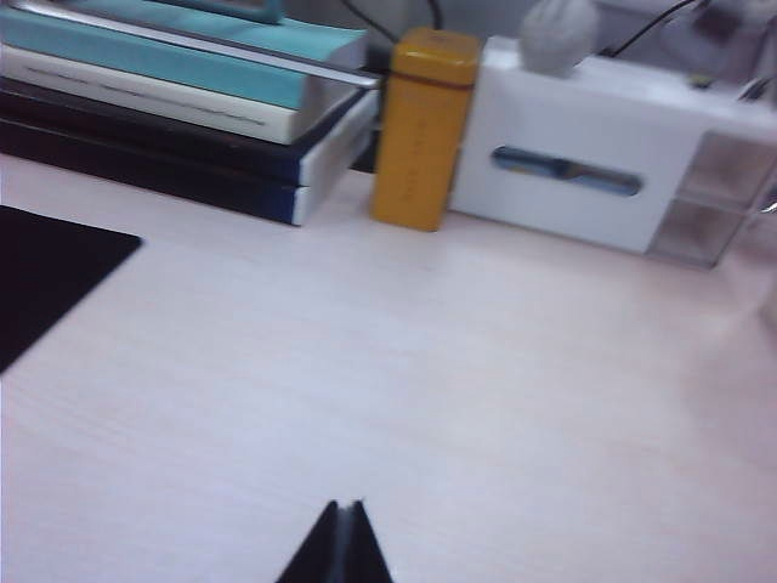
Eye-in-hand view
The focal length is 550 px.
Prompt: How far forward along the gripper's axis does the white organiser box at pixel (622, 157) sit relative to the gripper's fingertips? Give it in mm.
Response: About 359 mm

Prompt: Would you say the white organiser box at pixel (622, 157) is left or right of the gripper?
Response: Right

